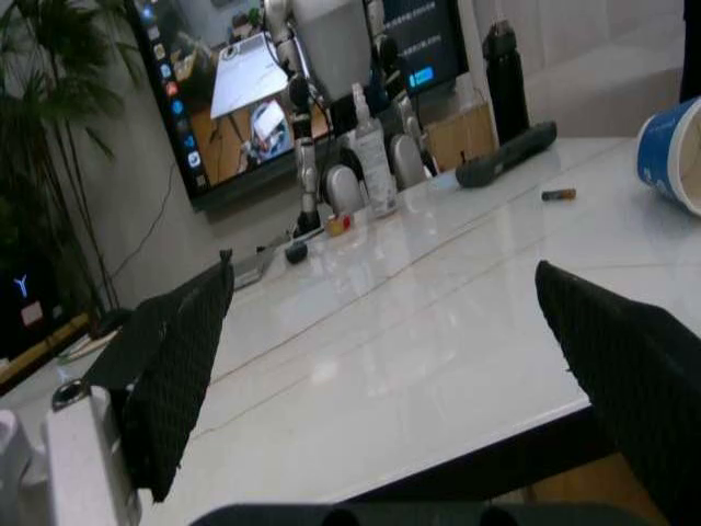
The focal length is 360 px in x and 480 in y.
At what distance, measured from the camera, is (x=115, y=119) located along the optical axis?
95.47 inches

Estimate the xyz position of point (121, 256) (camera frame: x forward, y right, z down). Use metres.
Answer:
(2.616, -1.661, -0.042)

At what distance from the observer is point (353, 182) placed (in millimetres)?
1057

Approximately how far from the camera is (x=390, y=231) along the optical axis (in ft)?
2.195

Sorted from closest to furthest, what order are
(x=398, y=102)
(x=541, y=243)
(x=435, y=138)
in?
(x=541, y=243) → (x=398, y=102) → (x=435, y=138)

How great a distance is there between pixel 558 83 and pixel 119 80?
2.617 meters

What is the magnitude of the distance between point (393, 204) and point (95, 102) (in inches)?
96.92

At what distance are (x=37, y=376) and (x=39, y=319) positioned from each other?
948 millimetres

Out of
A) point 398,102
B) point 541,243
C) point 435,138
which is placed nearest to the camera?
point 541,243

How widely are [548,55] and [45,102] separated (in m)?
2.771

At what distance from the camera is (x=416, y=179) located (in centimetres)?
113.2

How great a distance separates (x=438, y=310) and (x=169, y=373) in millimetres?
311

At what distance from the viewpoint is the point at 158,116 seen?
2.432m

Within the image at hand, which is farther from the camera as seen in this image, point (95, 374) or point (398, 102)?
point (398, 102)

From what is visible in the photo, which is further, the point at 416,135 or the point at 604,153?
the point at 416,135

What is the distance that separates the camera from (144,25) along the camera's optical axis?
87.45 inches

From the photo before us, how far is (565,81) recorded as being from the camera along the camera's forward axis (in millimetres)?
1498

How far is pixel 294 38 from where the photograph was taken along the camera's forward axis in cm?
103.3

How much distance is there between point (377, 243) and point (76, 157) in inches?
100.06

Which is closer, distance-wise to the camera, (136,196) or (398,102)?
(398,102)

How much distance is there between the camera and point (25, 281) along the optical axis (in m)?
1.479

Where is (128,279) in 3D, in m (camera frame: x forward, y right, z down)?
(2.659, -1.631, 0.088)

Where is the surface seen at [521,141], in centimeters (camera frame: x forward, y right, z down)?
(70.3, 35.4, -18.4)
